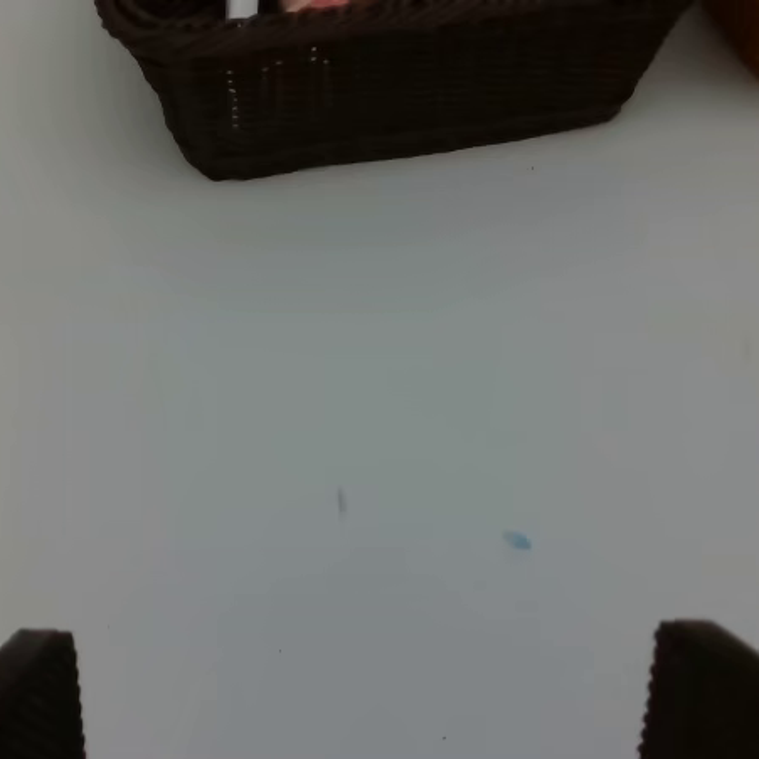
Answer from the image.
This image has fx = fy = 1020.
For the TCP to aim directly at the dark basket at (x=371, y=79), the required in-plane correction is two centimetres to the right and three centimetres up.
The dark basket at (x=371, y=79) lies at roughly forty-nine centimetres from the camera.
